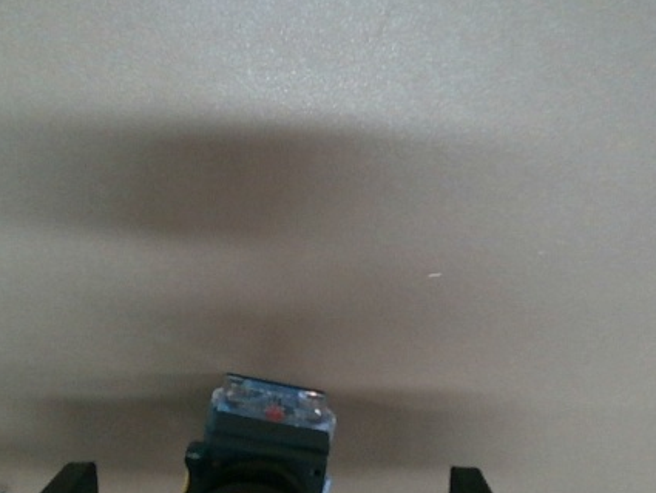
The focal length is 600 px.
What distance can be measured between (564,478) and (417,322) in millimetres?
77

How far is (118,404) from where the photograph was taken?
18.4 centimetres

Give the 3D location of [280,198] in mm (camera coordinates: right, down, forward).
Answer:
(-14, -14, 175)

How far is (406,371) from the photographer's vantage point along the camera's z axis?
188mm

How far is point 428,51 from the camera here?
0.556 feet

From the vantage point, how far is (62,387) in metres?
0.182

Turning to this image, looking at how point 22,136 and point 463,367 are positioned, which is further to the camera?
point 463,367

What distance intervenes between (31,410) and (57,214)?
0.207 feet

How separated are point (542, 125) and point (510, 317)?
5.9 centimetres

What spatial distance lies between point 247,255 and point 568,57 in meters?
0.109

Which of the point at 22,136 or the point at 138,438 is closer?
the point at 22,136

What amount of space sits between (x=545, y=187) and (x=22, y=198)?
0.153 metres

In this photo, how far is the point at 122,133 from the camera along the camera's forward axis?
169mm

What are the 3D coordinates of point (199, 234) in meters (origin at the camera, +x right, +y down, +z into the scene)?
(-0.038, -0.004, 0.176)

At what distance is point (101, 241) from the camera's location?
174 mm

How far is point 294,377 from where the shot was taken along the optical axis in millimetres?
187

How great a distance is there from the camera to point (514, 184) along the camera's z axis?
17.9 centimetres

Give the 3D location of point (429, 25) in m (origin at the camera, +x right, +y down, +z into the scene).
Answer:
(0.028, -0.061, 0.168)

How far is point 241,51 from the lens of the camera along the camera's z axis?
16.6cm

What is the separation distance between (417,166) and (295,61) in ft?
0.150
